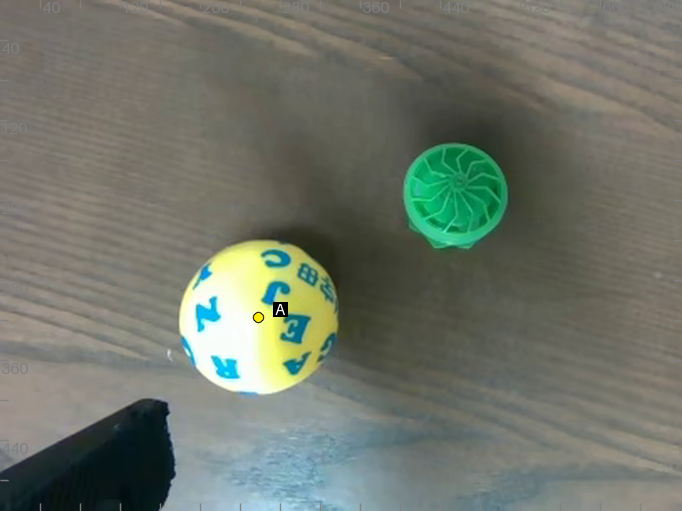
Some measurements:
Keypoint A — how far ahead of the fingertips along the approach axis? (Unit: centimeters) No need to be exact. 10cm
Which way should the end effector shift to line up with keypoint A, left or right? Left
